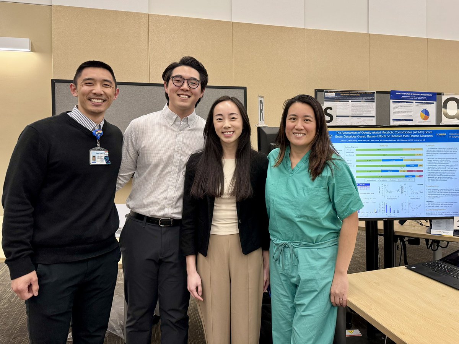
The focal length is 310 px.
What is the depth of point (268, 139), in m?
1.853
